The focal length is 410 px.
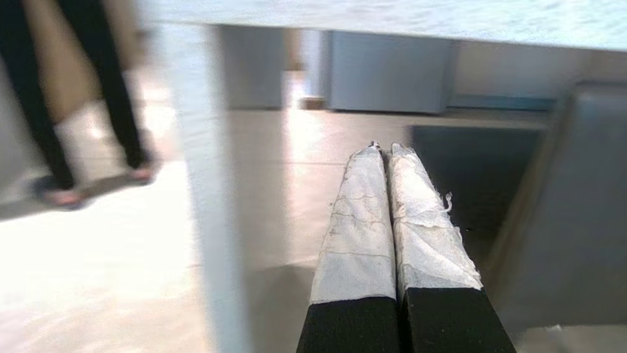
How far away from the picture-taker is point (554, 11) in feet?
0.859

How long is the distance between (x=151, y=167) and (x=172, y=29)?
1431mm

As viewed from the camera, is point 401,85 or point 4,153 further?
point 401,85

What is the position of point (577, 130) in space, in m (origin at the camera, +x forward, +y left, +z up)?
(0.283, -0.193, 0.034)

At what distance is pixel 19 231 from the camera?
1375 millimetres

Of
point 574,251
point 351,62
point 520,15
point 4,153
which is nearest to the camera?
point 520,15

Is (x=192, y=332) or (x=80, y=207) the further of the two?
(x=80, y=207)

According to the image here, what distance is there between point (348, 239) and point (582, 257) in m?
0.348

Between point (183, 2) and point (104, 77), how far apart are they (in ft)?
4.088

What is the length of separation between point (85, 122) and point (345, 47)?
4.255ft

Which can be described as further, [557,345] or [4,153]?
[4,153]

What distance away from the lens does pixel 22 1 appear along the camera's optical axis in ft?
3.787

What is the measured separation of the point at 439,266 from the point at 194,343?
105.7 centimetres

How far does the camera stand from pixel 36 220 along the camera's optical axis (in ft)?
4.658

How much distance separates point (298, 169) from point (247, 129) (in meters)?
1.288

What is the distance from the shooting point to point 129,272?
4.026ft

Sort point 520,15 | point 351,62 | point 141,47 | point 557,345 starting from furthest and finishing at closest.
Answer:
point 141,47 > point 351,62 > point 557,345 > point 520,15

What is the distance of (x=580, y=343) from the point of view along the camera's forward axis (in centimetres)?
100.1

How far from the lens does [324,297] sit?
0.082 meters

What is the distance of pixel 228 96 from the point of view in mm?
321

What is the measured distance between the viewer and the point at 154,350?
1008 millimetres

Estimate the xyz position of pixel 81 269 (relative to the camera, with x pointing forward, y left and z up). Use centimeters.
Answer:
(123.8, 66.8, -26.9)

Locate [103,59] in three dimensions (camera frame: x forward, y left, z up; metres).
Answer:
(1.320, 0.644, 0.362)
